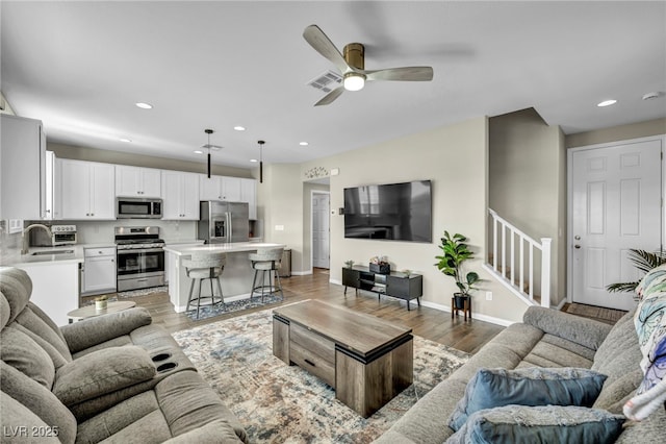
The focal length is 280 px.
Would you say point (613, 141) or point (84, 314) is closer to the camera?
point (84, 314)

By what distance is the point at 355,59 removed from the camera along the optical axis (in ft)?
7.36

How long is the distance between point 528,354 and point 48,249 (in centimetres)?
626

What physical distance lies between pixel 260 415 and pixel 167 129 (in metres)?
4.15

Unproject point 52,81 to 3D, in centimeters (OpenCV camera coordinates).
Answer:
(-278, -139, 282)

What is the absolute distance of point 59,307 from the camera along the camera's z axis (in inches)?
119

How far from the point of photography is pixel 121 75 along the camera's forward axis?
2707mm

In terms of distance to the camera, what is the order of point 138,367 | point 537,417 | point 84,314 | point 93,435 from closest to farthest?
1. point 537,417
2. point 93,435
3. point 138,367
4. point 84,314

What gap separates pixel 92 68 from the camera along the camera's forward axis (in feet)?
8.45

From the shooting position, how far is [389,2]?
71.3 inches

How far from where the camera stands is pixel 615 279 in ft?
13.3

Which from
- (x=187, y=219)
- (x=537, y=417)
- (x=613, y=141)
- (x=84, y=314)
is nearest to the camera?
(x=537, y=417)

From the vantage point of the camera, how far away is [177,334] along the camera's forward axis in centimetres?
331

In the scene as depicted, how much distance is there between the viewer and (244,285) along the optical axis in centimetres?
478

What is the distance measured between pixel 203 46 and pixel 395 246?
3.78 m

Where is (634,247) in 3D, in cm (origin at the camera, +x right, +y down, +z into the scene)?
(413, 35, 390)

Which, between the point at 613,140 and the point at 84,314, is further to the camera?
the point at 613,140

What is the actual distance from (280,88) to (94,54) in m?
1.56

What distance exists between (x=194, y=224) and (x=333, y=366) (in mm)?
5644

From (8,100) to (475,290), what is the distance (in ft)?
20.0

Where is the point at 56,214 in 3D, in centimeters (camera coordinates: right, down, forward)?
(-472, -13, 486)

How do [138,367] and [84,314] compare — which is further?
[84,314]

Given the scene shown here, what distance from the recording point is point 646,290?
1534mm
